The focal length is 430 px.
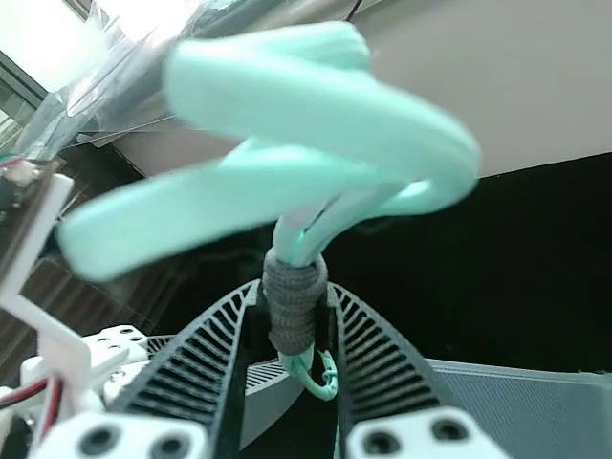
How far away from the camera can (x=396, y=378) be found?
9.4 cm

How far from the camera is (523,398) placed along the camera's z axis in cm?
34.1

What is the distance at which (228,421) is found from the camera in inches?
3.58

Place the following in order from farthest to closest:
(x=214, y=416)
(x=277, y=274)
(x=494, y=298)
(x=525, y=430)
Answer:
(x=494, y=298), (x=525, y=430), (x=277, y=274), (x=214, y=416)

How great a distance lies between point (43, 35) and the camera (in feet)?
2.040

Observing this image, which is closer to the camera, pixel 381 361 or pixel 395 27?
pixel 381 361

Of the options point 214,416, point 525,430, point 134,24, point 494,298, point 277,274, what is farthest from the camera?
point 134,24

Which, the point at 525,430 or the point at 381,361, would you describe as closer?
the point at 381,361

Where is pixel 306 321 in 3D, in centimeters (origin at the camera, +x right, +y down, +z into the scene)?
(-0.3, 2.7, 12.8)

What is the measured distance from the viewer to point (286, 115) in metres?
0.070

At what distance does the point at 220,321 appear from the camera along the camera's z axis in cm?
11.4

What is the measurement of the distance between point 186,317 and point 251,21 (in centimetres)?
47.2

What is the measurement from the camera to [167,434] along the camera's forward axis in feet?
0.251

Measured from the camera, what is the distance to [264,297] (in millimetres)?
127

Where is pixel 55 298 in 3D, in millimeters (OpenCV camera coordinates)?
(-376, 100, 627)

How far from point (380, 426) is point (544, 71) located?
39.2cm

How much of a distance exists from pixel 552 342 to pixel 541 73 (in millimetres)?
232

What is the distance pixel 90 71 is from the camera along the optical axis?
0.538 meters

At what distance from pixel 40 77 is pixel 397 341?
0.696 m

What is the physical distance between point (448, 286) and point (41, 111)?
51.4 cm

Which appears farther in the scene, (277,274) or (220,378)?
(277,274)

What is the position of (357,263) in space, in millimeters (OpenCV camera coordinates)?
(53, 43, 549)

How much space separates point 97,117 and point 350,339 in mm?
528
